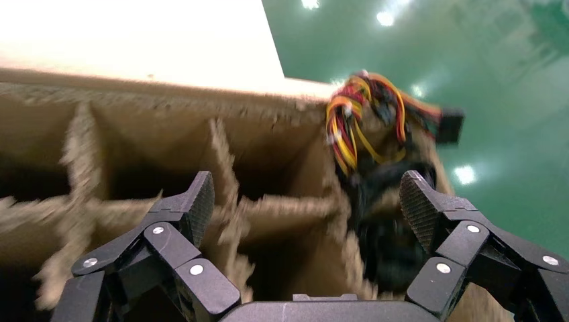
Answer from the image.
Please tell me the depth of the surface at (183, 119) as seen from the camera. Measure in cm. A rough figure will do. 24 centimetres
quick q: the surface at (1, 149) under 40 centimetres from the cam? yep
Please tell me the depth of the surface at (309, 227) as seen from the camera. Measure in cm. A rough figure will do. 26 centimetres
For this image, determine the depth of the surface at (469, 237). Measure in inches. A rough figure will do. 4 inches
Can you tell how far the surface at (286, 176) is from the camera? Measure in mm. 328 millimetres
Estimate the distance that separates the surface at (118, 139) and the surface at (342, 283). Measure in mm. 213 millimetres
